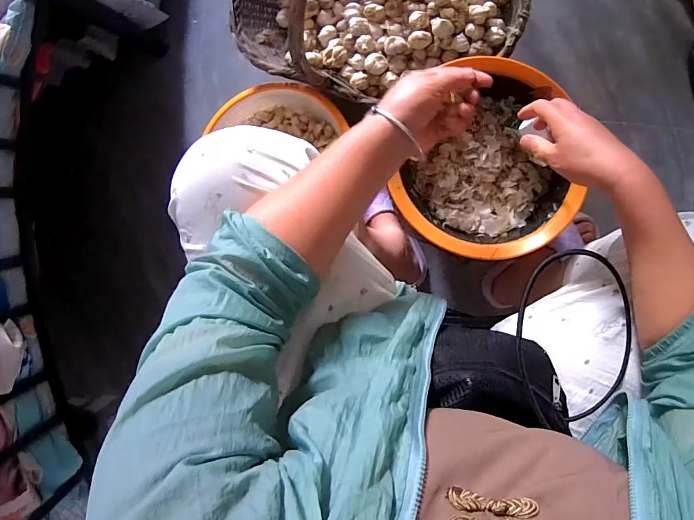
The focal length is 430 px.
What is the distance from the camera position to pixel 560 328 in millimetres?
402

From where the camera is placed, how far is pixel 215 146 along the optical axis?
388 millimetres

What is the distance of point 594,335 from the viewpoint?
0.37 metres

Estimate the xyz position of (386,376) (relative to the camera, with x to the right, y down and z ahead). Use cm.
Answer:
(2.5, 7.7, 27.3)

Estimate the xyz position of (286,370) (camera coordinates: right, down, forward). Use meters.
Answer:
(-0.062, 0.108, 0.411)

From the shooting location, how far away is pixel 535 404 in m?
0.32

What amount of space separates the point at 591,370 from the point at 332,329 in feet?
0.88

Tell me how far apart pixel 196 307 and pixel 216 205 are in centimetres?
11.7

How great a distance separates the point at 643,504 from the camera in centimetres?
17.3

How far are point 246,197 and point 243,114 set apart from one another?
0.45m

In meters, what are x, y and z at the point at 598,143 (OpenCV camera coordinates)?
(0.211, -0.110, 0.314)

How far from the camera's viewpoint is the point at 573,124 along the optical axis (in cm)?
33.6

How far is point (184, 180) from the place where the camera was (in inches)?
15.35

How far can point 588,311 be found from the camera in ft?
1.27

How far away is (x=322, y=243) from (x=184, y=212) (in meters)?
0.14

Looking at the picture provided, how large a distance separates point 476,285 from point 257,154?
0.51 m

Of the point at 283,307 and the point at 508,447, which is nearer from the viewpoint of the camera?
the point at 508,447

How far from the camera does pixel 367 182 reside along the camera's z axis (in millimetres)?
372

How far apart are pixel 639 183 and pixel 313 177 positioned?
0.28 metres
